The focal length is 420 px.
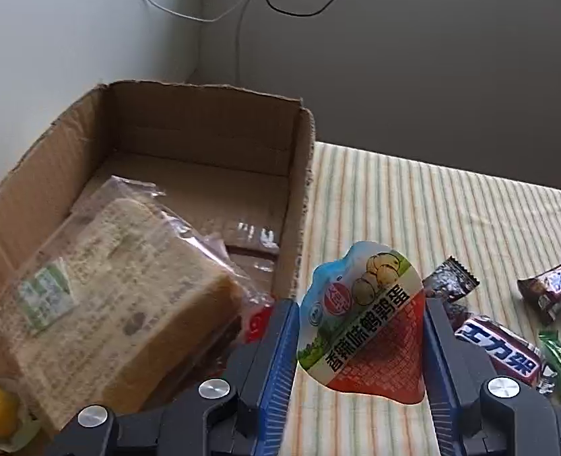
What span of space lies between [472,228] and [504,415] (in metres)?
0.253

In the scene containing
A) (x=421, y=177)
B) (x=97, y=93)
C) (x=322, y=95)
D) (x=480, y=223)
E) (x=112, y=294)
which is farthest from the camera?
(x=322, y=95)

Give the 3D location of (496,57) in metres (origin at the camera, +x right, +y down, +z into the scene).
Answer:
(0.362, -0.294, 0.597)

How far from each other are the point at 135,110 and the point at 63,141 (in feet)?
0.213

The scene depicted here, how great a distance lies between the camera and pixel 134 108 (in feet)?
0.962

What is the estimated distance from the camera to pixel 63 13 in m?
0.293

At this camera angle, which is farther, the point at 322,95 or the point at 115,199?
the point at 322,95

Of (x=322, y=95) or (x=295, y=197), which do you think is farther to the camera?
(x=322, y=95)

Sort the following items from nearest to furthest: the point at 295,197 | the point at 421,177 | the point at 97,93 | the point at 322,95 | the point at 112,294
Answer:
the point at 112,294
the point at 295,197
the point at 97,93
the point at 421,177
the point at 322,95

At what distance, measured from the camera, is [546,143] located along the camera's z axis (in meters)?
0.687

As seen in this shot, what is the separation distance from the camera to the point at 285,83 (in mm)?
700

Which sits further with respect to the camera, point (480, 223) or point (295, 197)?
point (480, 223)

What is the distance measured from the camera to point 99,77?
39.3 cm

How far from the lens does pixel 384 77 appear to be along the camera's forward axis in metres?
0.663

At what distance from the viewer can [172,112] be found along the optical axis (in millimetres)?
293

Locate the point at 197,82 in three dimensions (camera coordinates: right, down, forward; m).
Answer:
(-0.160, -0.263, 0.723)

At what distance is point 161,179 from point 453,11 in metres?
0.546

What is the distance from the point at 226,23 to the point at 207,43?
0.172ft

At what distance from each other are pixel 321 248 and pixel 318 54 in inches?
19.37

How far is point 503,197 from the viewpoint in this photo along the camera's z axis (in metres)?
0.323

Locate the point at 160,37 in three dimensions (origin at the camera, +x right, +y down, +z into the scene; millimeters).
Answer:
(-177, -258, 520)

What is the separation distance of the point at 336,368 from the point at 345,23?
631mm

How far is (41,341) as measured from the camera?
0.157 m
